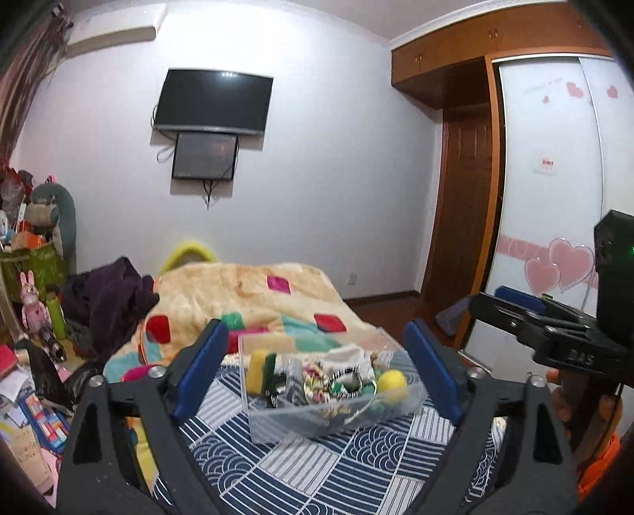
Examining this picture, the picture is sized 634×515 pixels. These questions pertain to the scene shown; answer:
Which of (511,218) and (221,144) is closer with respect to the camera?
(511,218)

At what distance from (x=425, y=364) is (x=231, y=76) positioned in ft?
5.66

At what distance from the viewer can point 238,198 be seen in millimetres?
1506

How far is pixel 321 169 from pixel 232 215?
71.3cm

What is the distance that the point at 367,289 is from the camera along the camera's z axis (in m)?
2.20

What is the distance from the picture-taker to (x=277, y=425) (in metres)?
0.23

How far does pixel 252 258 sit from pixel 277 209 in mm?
374

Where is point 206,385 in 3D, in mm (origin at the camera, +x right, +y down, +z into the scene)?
(-47, 55, 85)

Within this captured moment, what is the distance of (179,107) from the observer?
1106 mm

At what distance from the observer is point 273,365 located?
31.9 centimetres

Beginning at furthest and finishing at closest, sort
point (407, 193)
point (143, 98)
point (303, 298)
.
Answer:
point (407, 193) → point (143, 98) → point (303, 298)

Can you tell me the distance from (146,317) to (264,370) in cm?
52.1

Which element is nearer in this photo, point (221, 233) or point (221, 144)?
point (221, 144)

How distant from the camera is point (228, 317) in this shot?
25.85 inches

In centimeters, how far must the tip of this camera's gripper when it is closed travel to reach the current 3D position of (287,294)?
73.1

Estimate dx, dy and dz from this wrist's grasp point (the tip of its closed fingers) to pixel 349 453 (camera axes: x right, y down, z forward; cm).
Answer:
(3.9, 21.2, 9.9)

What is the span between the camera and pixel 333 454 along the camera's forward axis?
227mm

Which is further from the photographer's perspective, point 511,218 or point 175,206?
point 175,206

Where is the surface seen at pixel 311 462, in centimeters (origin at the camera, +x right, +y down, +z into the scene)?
(-0.8, 24.5, 21.2)

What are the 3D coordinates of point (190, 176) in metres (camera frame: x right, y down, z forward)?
(-0.762, -0.480, 1.264)

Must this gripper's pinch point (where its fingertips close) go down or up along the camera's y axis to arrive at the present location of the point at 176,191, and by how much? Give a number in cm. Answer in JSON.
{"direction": "up", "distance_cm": 44.4}

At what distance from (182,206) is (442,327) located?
2.09m

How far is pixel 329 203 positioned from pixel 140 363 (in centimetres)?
159.2

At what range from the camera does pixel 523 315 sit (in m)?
0.11

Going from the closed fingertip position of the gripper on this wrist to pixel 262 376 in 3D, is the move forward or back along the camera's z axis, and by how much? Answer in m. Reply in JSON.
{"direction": "forward", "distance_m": 0.179}

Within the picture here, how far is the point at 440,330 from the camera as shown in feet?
5.84

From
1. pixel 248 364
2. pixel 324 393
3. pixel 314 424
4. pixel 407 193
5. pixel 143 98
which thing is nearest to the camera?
pixel 314 424
